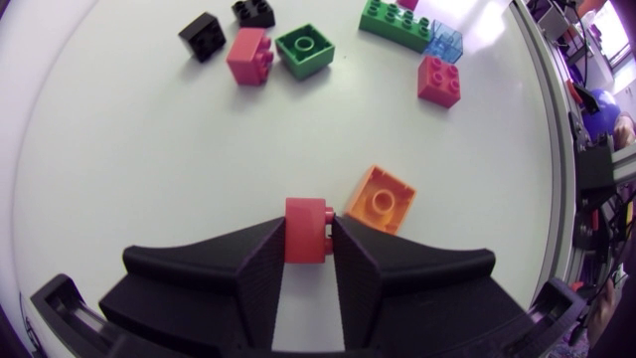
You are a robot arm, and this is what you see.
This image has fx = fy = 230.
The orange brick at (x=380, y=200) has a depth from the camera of 124 mm.
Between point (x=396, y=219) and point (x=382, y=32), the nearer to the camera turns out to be point (x=396, y=219).
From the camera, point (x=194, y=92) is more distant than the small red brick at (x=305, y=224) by 41 mm.
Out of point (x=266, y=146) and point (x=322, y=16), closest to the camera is point (x=266, y=146).
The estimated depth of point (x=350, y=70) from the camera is 164 mm.
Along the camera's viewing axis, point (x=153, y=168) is 146 mm out.
